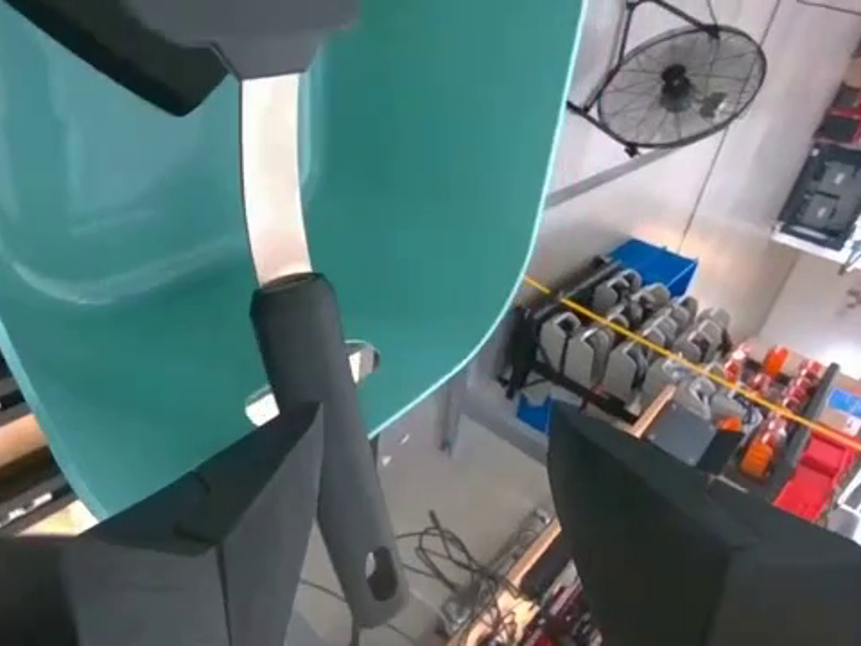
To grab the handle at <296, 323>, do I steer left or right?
left
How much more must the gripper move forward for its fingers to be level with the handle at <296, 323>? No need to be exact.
6 cm
